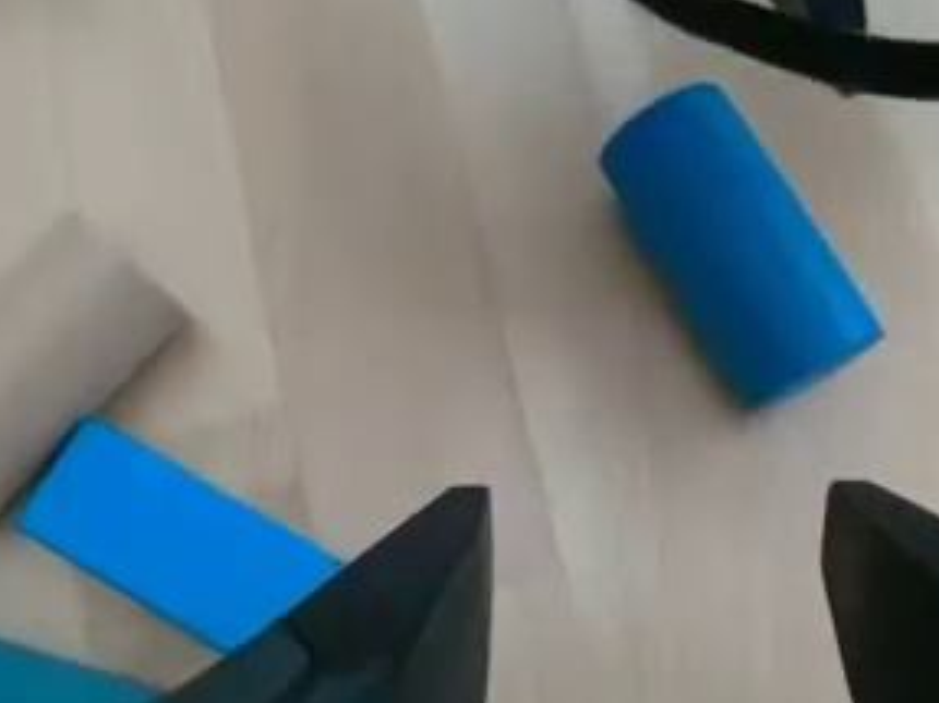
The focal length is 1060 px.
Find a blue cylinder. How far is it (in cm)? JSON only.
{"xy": [737, 246], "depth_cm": 20.5}
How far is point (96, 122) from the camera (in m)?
0.240
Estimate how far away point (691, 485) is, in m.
0.214
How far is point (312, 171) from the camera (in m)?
0.235
